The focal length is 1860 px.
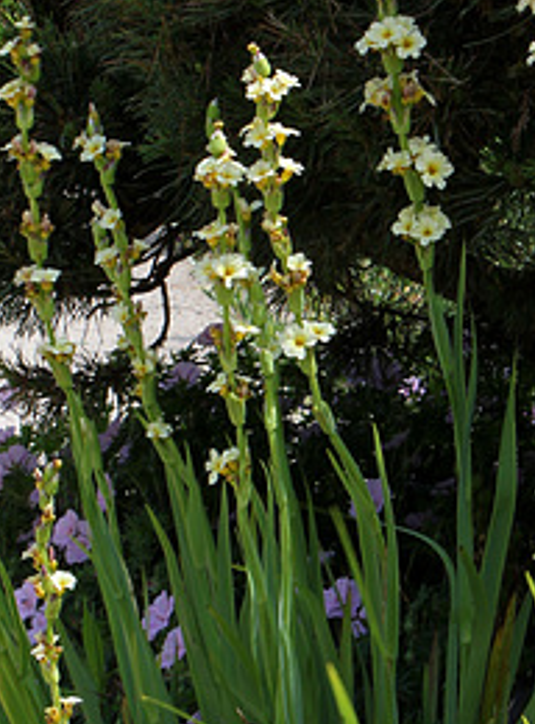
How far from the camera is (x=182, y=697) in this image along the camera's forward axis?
2.46m

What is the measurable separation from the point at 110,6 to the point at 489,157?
2.81ft

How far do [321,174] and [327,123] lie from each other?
0.42 ft

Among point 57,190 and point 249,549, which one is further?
point 57,190

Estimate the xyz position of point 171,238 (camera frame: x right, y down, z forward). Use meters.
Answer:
(-0.17, -0.22, 3.30)

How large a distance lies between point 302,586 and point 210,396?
4.93 ft

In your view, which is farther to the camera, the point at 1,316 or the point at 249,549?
the point at 1,316

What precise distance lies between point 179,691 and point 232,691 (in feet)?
1.60

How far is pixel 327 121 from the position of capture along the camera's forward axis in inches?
89.8

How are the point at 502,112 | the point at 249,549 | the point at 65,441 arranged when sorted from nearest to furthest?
1. the point at 249,549
2. the point at 502,112
3. the point at 65,441

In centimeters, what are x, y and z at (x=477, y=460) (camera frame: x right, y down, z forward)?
(37, 17, 326)

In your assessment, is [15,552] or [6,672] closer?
[6,672]

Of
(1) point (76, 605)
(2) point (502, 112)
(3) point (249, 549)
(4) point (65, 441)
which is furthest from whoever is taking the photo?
(4) point (65, 441)

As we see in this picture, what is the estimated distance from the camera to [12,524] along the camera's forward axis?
3.31 m

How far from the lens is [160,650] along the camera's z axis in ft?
8.83

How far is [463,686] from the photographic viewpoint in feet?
6.67

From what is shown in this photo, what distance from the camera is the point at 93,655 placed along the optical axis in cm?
218

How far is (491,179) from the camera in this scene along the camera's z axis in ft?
7.50

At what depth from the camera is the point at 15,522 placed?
331 centimetres

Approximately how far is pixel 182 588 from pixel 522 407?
1.55 metres

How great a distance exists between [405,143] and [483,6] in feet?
1.23

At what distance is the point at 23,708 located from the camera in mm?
1872

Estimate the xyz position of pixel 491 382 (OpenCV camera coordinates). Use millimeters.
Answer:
(419, 39, 3480)
